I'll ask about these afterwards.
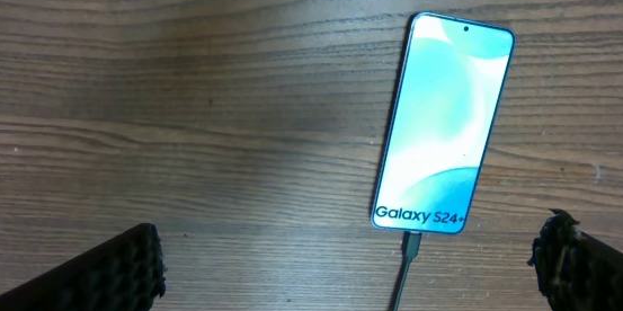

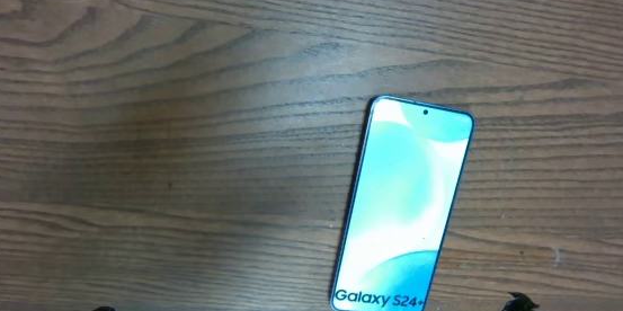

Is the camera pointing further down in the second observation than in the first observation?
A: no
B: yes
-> A: no
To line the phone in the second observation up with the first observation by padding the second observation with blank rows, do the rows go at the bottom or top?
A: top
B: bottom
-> B: bottom
